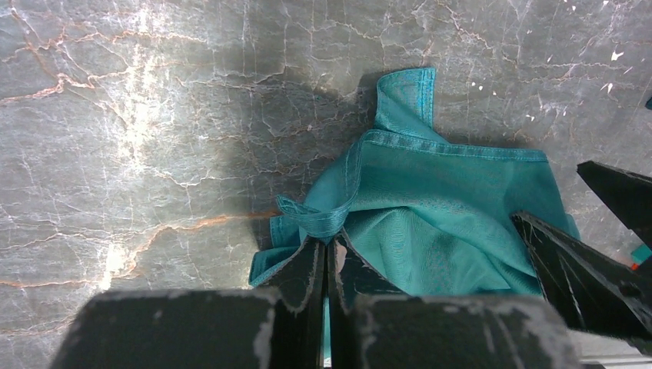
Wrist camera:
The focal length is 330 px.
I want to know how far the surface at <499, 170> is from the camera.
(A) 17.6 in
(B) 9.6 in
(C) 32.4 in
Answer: (B)
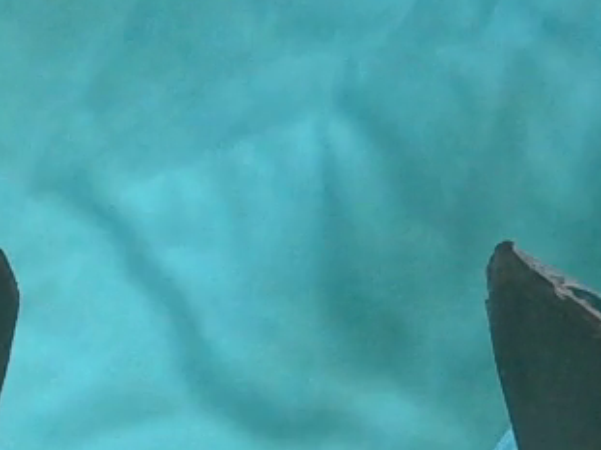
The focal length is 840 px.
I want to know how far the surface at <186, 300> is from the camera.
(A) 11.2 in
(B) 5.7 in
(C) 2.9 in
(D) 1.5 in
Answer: (A)
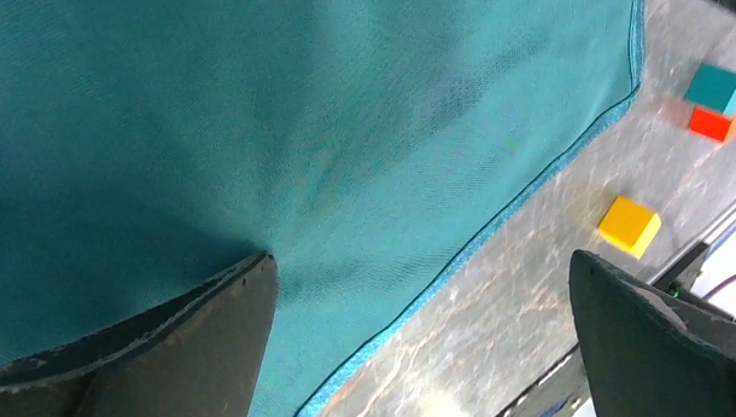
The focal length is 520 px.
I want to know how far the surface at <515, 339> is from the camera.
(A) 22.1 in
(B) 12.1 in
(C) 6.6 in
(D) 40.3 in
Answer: (B)
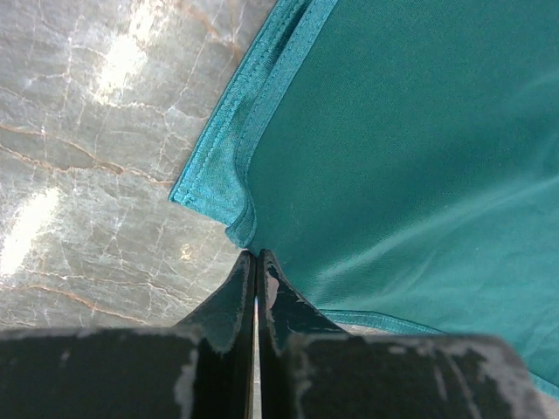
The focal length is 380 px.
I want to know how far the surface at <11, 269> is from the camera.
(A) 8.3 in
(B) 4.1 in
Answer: (A)
